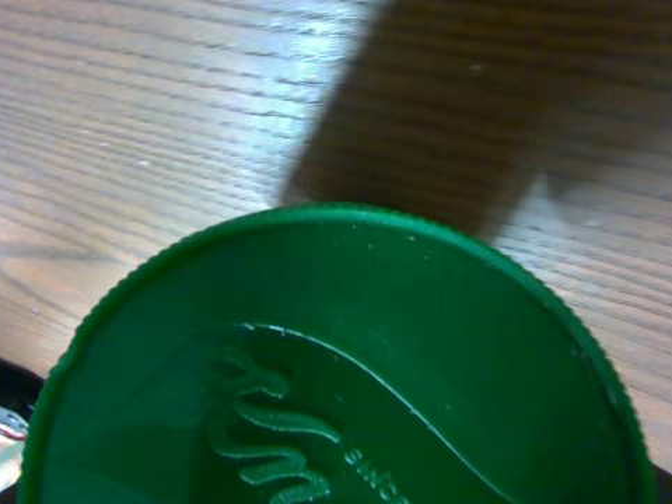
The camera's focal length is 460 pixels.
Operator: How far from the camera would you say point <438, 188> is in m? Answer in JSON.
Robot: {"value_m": 0.110}
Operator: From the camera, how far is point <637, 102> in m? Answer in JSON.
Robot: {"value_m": 0.083}
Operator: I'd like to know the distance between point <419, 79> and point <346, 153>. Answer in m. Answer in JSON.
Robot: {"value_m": 0.026}
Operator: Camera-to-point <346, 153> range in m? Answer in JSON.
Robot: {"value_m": 0.111}
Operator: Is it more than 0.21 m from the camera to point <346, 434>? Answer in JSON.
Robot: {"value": false}
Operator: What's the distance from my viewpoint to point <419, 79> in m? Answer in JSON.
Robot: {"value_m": 0.093}
